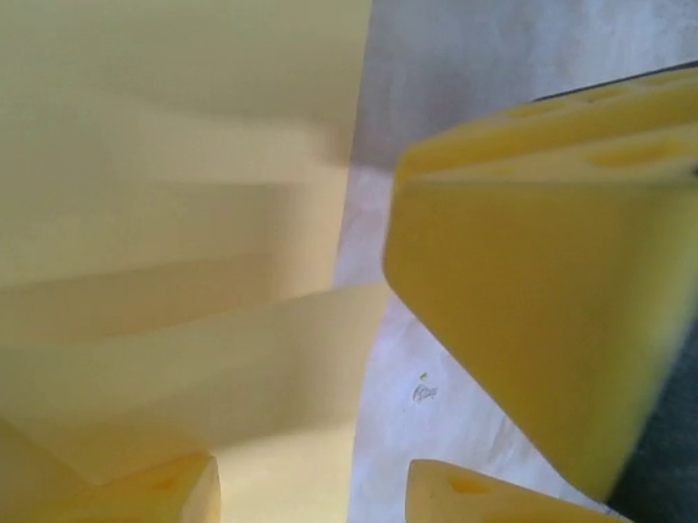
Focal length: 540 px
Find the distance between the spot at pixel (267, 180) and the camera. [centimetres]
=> ~10.2 cm
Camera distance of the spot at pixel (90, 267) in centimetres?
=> ~7.9 cm
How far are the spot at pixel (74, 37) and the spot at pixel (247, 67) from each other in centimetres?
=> ~3.0 cm
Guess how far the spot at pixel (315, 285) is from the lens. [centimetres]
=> ~11.8 cm
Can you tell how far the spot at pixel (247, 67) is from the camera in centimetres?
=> ~9.3 cm
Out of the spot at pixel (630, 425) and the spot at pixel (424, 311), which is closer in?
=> The spot at pixel (630, 425)
